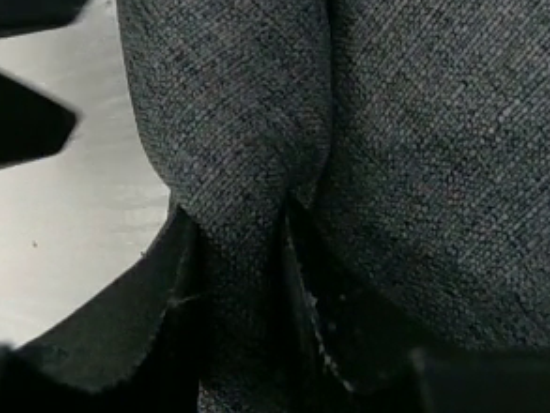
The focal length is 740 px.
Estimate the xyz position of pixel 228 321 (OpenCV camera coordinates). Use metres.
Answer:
(-0.009, 0.020, 0.136)

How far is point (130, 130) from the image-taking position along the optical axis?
19.7 cm

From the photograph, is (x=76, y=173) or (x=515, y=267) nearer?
(x=515, y=267)

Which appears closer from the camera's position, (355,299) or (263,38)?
(355,299)

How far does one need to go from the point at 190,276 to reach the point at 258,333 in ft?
0.082

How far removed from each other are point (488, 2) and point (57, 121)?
11.8 cm

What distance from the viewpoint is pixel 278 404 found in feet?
0.455

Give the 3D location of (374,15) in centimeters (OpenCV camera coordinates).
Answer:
(1.8, -3.4, 13.0)

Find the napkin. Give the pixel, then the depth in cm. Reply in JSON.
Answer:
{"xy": [246, 177], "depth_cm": 13.0}

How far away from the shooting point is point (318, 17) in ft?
0.425

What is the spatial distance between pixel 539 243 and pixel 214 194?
0.177ft

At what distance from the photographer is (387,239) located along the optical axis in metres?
0.138

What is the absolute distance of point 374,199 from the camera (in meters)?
0.139

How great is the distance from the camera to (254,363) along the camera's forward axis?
0.137 meters

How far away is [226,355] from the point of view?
136mm

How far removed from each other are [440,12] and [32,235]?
0.179 meters

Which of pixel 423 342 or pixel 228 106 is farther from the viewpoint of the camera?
pixel 228 106

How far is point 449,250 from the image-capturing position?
0.129m
